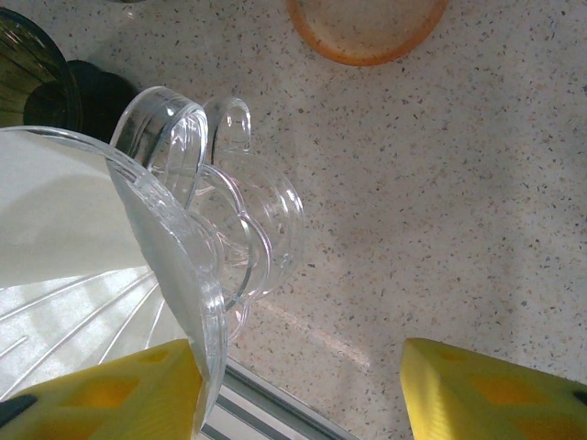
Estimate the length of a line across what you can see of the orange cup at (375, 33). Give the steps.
Actual size ≈ 8.7 cm
Opposite edges: (298, 33), (429, 33)
Apparent size = 429 − 298 = 131 px
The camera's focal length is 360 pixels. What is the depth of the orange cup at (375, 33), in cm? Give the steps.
Depth = focal length × actual size ÷ apparent size = 360 × 8.7 ÷ 131 = 23.9 cm
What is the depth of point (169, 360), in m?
0.077
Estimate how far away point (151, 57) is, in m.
0.264
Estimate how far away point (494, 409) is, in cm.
5.8
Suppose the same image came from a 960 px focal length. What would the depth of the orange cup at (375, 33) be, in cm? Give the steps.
Depth = focal length × actual size ÷ apparent size = 960 × 8.7 ÷ 131 = 63.8 cm
